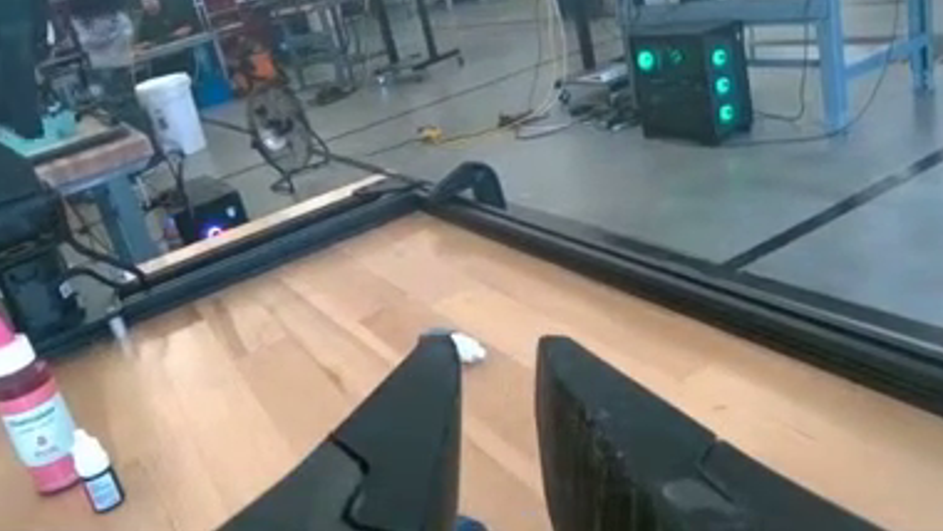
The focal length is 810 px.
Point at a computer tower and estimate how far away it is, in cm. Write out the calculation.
Pixel: (688, 65)
Edges: (633, 91), (747, 82)
Apparent size = √((747 − 633)² + (91 − 82)²) = 114 px
Real size ≈ 49.3 cm
Depth = focal length × real size ÷ apparent size = 810 × 49.3 ÷ 114 = 350.3 cm
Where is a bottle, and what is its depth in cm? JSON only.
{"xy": [21, 383], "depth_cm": 46.7}
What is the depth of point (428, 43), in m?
4.620
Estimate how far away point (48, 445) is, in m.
0.478
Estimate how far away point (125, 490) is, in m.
0.472
